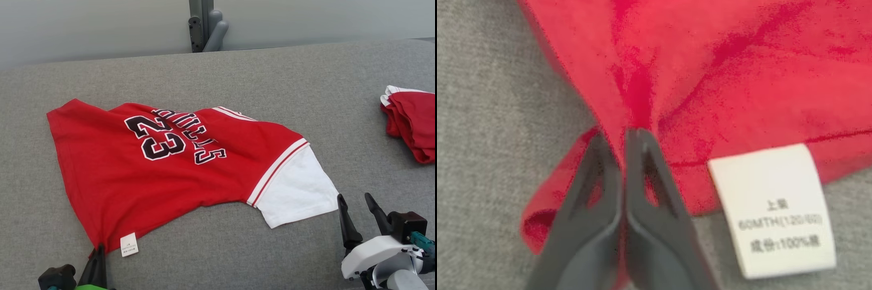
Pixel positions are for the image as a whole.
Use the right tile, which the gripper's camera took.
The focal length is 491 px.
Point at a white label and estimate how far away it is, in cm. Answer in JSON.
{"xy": [773, 211], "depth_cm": 11.4}
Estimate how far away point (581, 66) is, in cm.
12.4
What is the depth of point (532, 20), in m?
0.13
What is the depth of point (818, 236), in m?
0.11
